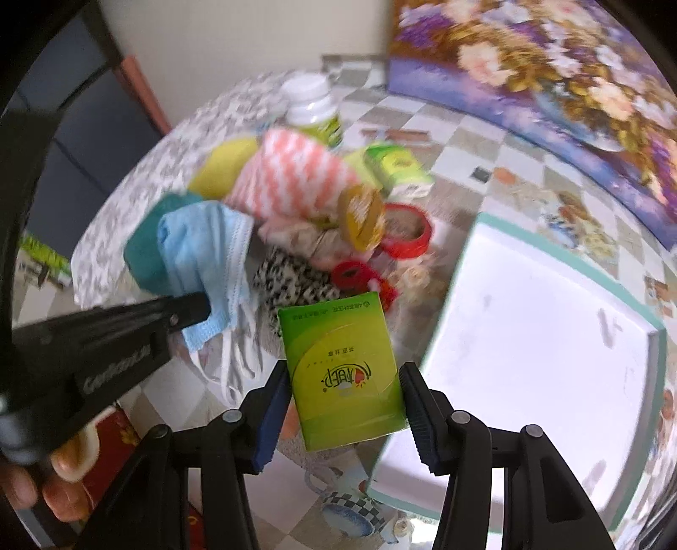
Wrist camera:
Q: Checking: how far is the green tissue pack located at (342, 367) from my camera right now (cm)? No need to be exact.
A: 10cm.
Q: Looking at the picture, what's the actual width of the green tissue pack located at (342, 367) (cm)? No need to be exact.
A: 4cm.
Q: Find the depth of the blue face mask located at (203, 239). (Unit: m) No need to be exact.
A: 0.14m.
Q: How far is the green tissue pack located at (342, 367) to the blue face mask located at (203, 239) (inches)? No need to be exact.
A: 5in.
